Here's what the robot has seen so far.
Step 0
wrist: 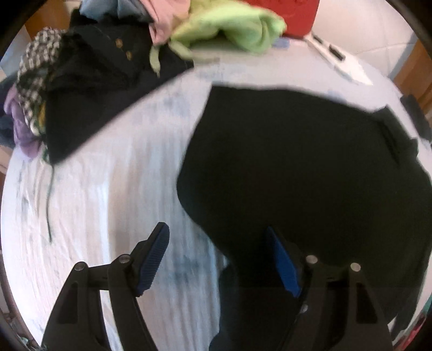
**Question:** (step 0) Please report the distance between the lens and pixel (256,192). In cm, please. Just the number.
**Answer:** 12.8

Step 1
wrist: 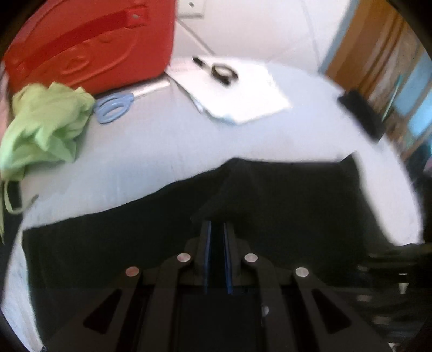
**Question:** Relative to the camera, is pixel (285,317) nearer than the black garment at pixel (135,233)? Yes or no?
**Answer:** Yes.

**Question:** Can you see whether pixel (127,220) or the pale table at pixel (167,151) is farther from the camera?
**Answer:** pale table at pixel (167,151)

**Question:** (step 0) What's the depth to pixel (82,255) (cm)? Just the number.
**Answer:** 11.5

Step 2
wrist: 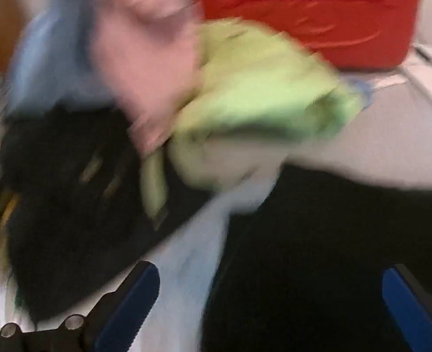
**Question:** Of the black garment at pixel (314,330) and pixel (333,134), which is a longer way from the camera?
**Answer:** pixel (333,134)

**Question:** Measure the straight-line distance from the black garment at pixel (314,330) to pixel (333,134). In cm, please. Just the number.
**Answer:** 17.1

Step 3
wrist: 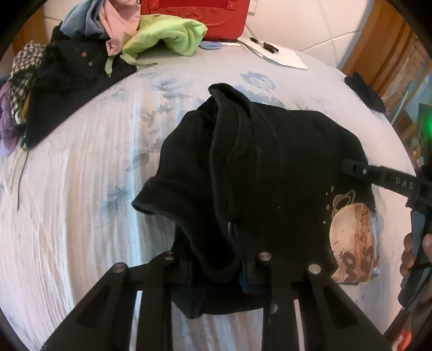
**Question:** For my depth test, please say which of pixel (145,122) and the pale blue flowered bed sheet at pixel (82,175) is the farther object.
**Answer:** pixel (145,122)

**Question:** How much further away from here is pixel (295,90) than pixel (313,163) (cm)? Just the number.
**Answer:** 12.4

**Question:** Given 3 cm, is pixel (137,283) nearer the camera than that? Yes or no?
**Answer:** No.

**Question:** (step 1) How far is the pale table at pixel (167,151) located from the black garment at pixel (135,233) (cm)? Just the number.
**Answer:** 8.2

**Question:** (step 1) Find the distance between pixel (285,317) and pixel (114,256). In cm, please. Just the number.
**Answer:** 11.7

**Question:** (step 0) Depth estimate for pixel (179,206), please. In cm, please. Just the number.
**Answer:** 13.3

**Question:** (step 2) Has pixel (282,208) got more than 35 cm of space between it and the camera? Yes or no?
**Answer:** No.

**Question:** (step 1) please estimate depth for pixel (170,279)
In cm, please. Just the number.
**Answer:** 6.3

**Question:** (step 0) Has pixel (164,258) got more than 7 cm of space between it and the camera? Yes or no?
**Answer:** Yes.

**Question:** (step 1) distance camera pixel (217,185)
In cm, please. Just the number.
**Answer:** 13.6

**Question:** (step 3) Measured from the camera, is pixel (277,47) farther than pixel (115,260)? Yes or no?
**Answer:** Yes.

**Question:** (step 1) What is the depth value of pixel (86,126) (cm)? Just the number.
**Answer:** 15.8

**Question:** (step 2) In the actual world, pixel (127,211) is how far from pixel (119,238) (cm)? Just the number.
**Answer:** 2.2

